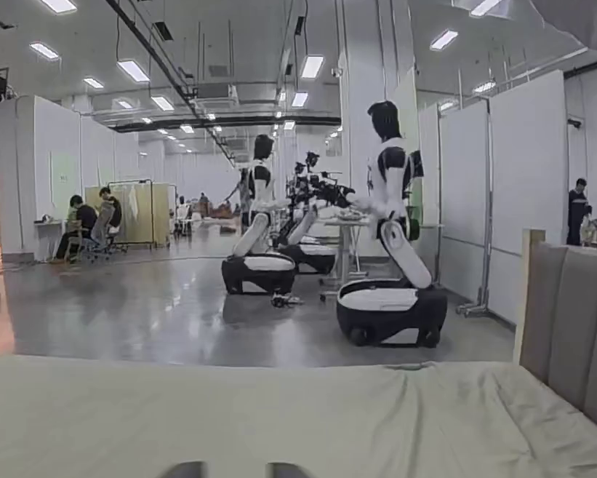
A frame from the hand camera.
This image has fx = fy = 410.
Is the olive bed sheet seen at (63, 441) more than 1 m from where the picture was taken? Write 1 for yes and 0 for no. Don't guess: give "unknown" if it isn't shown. 0
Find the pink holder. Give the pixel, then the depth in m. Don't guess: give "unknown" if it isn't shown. unknown
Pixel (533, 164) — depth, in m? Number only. 2.61
